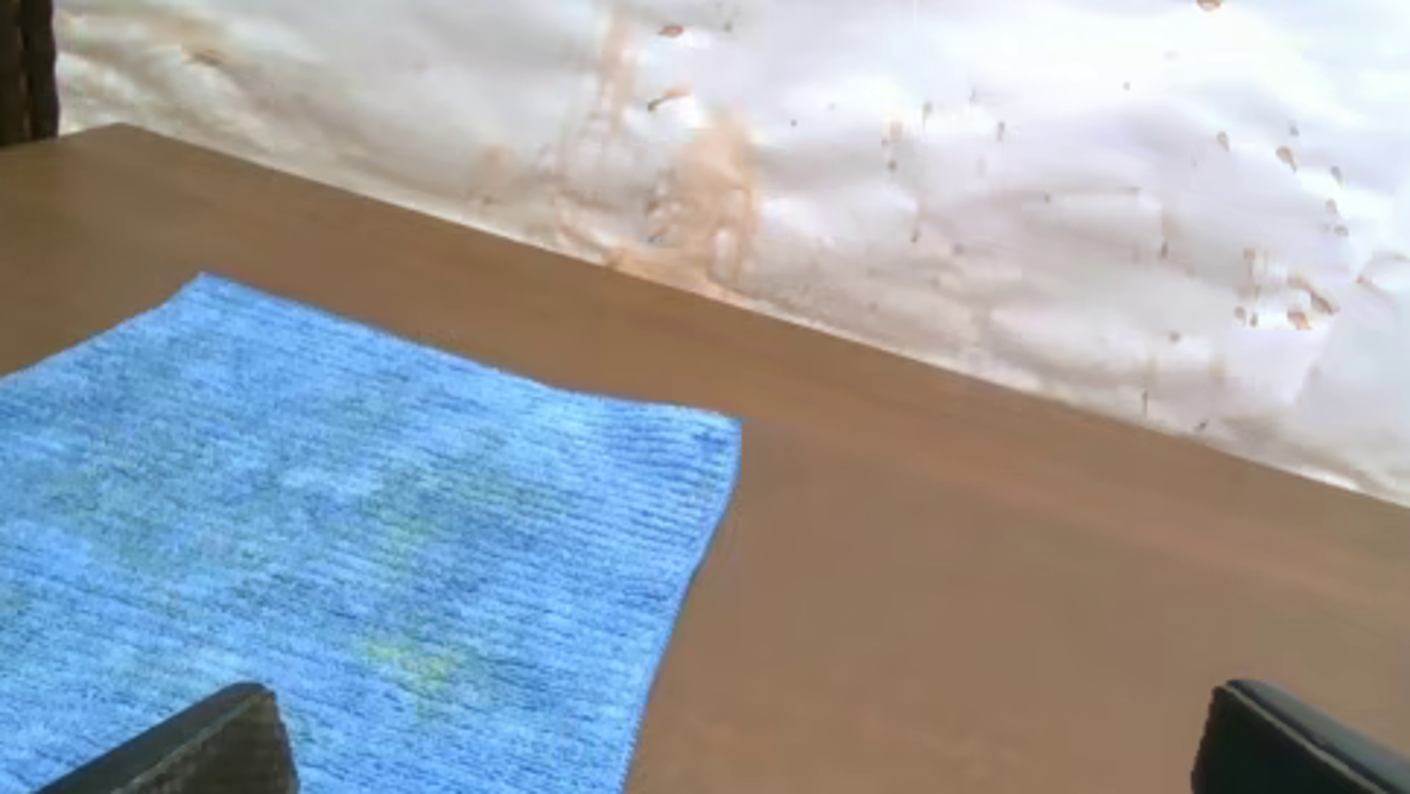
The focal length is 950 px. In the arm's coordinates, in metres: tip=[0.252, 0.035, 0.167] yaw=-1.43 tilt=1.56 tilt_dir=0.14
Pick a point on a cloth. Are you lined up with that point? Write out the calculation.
Cloth: at (217, 564)
Where the gripper would land if it went straight down: below the image
Gap right in the image ≈ -0.152 m
Gap up in the image ≈ 0.182 m
Image right, in the arm's axes = (cos(yaw), sin(yaw)) = (cos(-1.43), sin(-1.43)) = (0.140, -0.990)
Image up, in the arm's axes = (-sin(yaw), cos(yaw)) = (0.990, 0.140)
Move = gap right × image right + gap up × image up = -0.152 × (0.140, -0.990) + 0.182 × (0.990, 0.140) = (0.159, 0.176) m
Goal = tip + move = (0.252, 0.035) + (0.159, 0.176) = (0.411, 0.211) m
Distance to move = √(0.159² + 0.176²) = 0.237 m
Lined up (within 0.02 m)? 0.237 ≥ 0.02, so no
